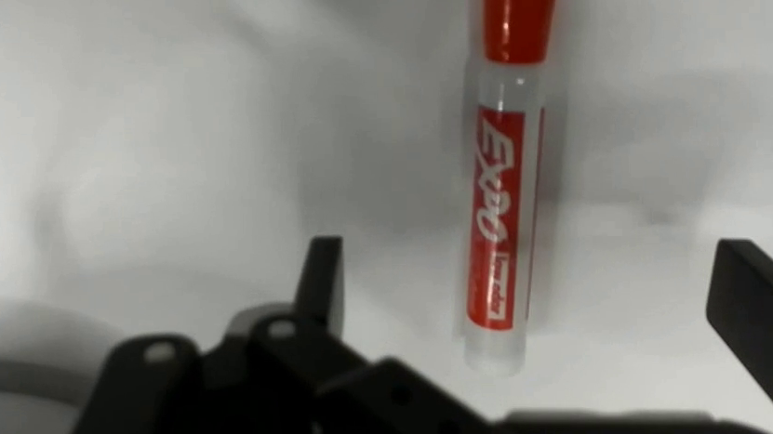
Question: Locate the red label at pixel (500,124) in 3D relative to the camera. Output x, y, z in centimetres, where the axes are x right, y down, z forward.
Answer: 2.7, -1.6, 17.9

